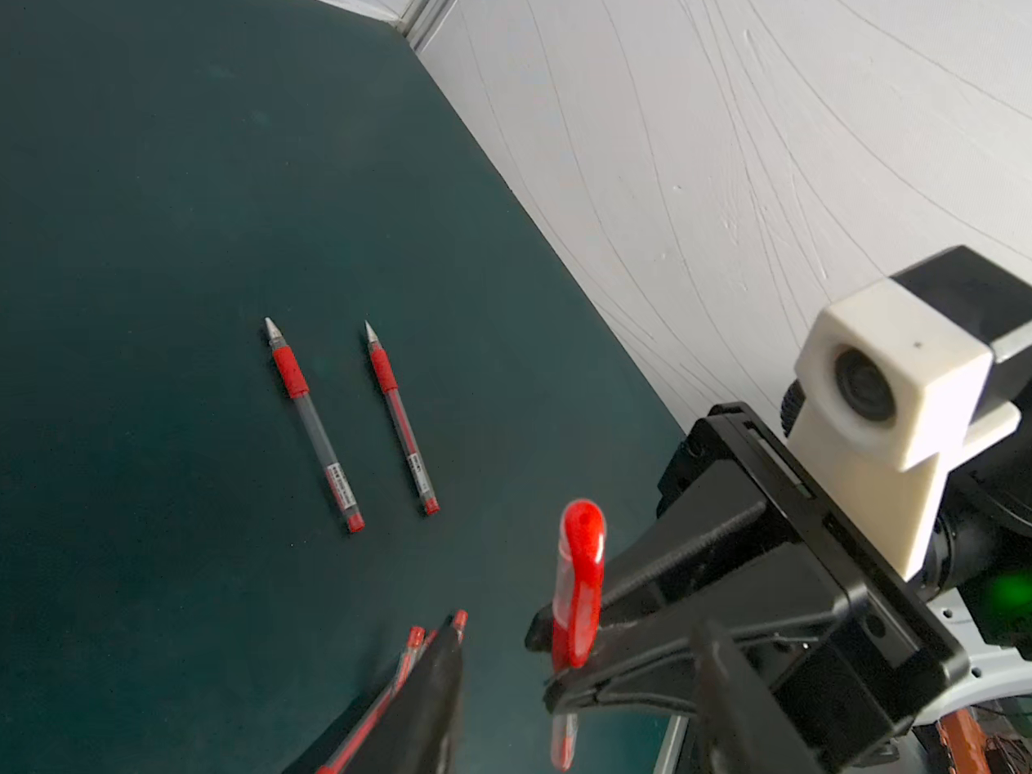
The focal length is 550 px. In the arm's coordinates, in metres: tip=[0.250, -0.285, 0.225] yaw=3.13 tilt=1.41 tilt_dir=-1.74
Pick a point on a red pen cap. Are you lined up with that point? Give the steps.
Red pen cap: at (583, 526)
Where the gripper would land if lowered vertically: below the image
Offset right in the image ≈ 0.002 m
Offset up in the image ≈ 0.026 m
Image right, in the arm's axes = (cos(yaw), sin(yaw)) = (cos(3.13), sin(3.13)) = (-1.000, 0.012)
Image up, in the arm's axes = (-sin(yaw), cos(yaw)) = (-0.012, -1.000)
Move = offset right × image right + offset up × image up = 0.002 × (-1.000, 0.012) + 0.026 × (-0.012, -1.000) = (-0.002, -0.026) m
Target = tip + move = (0.250, -0.285) + (-0.002, -0.026) = (0.248, -0.311) m
Length of the move = √((-0.002)² + (-0.026)²) = 0.026 m
Lined up (within 0.02 m)? 0.026 ≥ 0.02, so no
